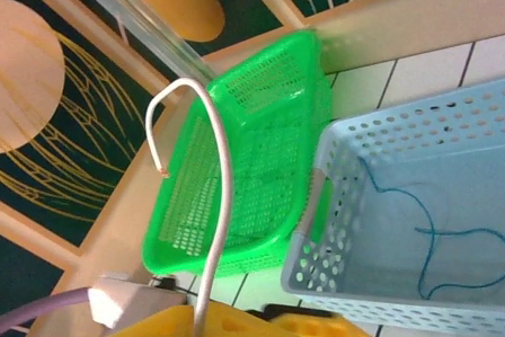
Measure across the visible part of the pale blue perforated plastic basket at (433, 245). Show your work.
True span ~ 21.2 cm
Opposite edges: (414, 102), (414, 327)
Apparent span = 327 - 102 = 225 px
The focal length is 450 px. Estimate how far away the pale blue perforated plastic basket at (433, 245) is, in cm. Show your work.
Distance = focal length * true span / apparent span = 450 * 21.2 / 225 = 42.4 cm
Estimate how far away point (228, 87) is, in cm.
76.9
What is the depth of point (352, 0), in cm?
57.4
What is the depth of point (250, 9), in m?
0.678
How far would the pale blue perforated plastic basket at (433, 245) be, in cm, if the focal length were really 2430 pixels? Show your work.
Distance = focal length * true span / apparent span = 2430 * 21.2 / 225 = 229.0 cm
